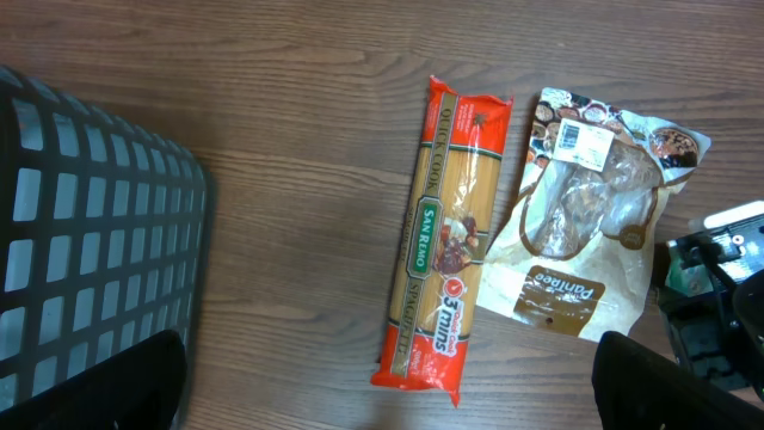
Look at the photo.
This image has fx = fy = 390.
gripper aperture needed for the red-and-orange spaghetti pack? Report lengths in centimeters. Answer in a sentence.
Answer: The real-world width of the red-and-orange spaghetti pack is close to 8.1 cm.
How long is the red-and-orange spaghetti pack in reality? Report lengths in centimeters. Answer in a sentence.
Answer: The estimated length of the red-and-orange spaghetti pack is 28.7 cm.
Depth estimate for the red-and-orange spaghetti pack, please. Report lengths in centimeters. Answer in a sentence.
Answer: The red-and-orange spaghetti pack lies at roughly 36.9 cm from the camera.
